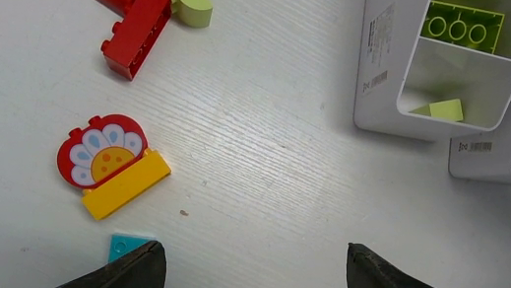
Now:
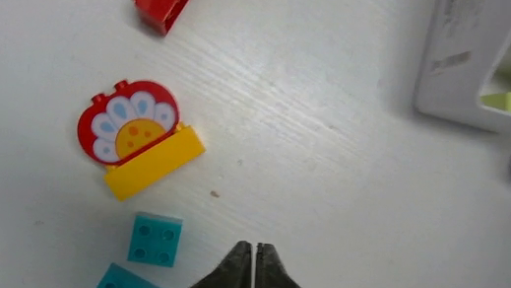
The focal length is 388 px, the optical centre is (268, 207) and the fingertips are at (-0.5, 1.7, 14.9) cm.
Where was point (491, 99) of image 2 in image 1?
[419, 111]
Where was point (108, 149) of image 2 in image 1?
[85, 174]
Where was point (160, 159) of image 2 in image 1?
[131, 181]
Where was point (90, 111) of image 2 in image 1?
[67, 143]
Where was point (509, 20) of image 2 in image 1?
[411, 42]
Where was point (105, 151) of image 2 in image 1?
[82, 176]
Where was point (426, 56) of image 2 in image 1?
[358, 81]
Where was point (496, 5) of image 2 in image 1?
[401, 32]
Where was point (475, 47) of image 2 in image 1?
[390, 67]
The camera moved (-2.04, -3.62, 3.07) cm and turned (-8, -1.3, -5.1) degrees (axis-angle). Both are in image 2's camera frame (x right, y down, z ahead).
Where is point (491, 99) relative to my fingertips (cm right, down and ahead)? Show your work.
Same point in image 1: (419, 111)
Lens distortion: small
Without the rotation = (419, 111) rotated by (8, 1.3, 5.1) degrees = (447, 65)
Parallax in x = 447 - 491 = -44 px
Pixels from centre = 447 - 268 = 179 px
Depth = (focal length · move right - pixels from centre · move ahead) / parallax = (388 · (-2.04) - 179 · 3.07) / (-44) = (-791.52 - 549.53) / (-44) = -1341.05 / (-44) = 30.5 cm
Right of the camera ≈ 17.8 cm
Down from the camera ≈ -8.6 cm
From the fingertips = (right, down, depth) - fingertips = (17.8, -8.6, 30.5) - (-0.5, 1.7, 14.9) = (18.3, -10.3, 15.6) cm
Between the fingers? no
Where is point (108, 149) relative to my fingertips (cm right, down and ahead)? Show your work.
Same point in image 1: (85, 174)
Lens distortion: small
Without the rotation = (85, 174) rotated by (8, 1.3, 5.1) degrees = (97, 103)
Parallax in y = 103 - 149 = -46 px
Pixels from centre = 103 - 207 = -104 px
Depth = (focal length · move down - pixels from centre · move ahead) / parallax = (388 · (-3.62) - (-104) · 3.07) / (-46) = (-1404.56 - (-319.28)) / (-46) = -1085.28 / (-46) = 23.6 cm
Right of the camera = (x - centre x) · depth / focal length = (108 - 268) · 23.6 / 388 = -9.7 cm
Down from the camera = (y - centre y) · depth / focal length = (149 - 207) · 23.6 / 388 = -3.5 cm
From the fingertips = (right, down, depth) - fingertips = (-9.7, -3.5, 23.6) - (-0.5, 1.7, 14.9) = (-9.2, -5.2, 8.7) cm
Between the fingers? no
